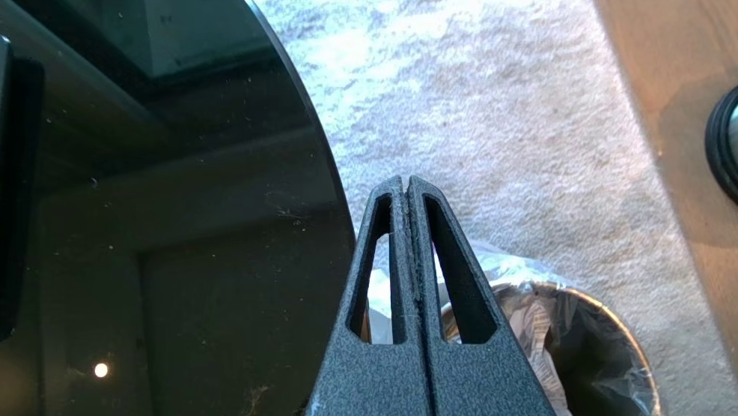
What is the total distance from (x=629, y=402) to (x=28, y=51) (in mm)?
524

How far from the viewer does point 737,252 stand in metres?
0.67

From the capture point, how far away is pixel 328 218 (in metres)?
0.29

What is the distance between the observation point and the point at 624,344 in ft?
1.23

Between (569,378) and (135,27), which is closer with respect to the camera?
(135,27)

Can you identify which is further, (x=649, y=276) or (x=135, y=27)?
(x=649, y=276)

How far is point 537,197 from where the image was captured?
0.71m

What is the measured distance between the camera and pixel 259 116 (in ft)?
1.04

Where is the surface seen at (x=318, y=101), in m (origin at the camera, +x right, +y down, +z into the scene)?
(-0.082, -0.167, 0.782)

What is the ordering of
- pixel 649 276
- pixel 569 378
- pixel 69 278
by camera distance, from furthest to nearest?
1. pixel 649 276
2. pixel 569 378
3. pixel 69 278

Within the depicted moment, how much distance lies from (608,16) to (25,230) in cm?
82.0

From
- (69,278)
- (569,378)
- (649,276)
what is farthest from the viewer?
(649,276)

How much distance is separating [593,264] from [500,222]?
138mm

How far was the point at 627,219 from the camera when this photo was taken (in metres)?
0.69

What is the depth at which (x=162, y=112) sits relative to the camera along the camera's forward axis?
12.89 inches

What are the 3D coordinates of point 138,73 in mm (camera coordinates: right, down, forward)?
(-159, -92, 337)

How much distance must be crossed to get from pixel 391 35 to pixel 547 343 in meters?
0.55

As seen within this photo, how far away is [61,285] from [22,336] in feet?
0.13

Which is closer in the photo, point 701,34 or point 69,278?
point 69,278

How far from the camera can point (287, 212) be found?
0.981ft

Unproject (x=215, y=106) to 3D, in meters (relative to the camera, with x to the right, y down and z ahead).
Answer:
(-0.102, -0.067, 0.323)

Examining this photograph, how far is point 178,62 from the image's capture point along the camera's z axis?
13.17 inches

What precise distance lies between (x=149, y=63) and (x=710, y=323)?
2.381 feet
